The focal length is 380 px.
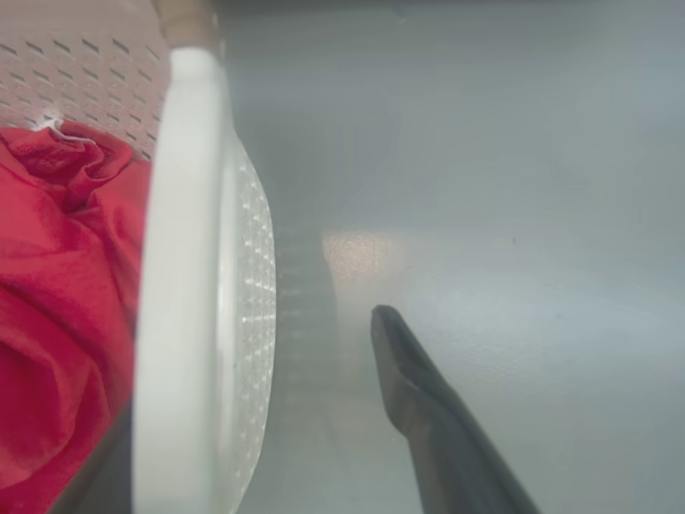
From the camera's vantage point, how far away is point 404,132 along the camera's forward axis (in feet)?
0.61

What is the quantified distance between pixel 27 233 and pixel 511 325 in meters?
0.20

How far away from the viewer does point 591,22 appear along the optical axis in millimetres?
185

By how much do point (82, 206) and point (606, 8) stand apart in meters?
0.25

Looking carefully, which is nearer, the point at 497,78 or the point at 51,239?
the point at 51,239

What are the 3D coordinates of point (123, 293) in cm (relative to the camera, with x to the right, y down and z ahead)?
(-9.2, 1.5, 14.8)

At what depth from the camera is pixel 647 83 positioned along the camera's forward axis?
0.597ft

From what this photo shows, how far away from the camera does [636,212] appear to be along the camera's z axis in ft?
0.58

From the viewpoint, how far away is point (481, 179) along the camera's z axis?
18.4cm

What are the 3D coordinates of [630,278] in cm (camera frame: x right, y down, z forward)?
(11.9, 0.9, 17.2)

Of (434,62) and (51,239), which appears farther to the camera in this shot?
(434,62)

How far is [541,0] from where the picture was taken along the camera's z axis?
18.6 centimetres

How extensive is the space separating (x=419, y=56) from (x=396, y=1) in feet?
0.09

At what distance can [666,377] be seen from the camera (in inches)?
6.52

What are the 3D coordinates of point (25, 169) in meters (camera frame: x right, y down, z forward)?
(-0.138, -0.039, 0.149)

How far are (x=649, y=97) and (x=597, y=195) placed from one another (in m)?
0.05

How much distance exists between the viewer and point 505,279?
175mm

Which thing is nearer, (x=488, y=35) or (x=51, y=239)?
(x=51, y=239)

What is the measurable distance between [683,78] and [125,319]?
0.847ft

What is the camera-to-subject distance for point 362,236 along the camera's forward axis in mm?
181

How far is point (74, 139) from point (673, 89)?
0.26m
